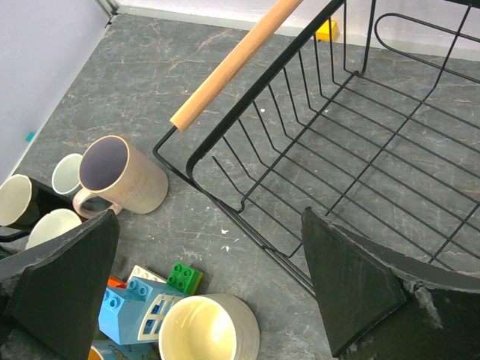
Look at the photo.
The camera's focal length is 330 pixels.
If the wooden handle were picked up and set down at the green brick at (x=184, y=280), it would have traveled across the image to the left.
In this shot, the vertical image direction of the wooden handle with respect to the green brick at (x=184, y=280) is up.
